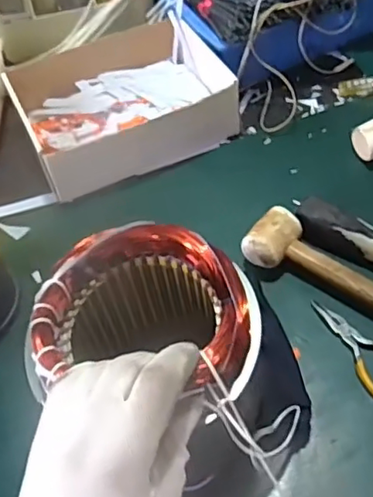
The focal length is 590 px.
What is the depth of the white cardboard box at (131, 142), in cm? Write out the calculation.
Endpoints: (33, 147), (235, 76)
Real size ≈ 26.9 cm
Size in pixels = √((235 − 33)² + (147 − 76)²) = 214 px
Distance = focal length × real size ÷ size in pixels = 590 × 26.9 ÷ 214 = 74.2 cm
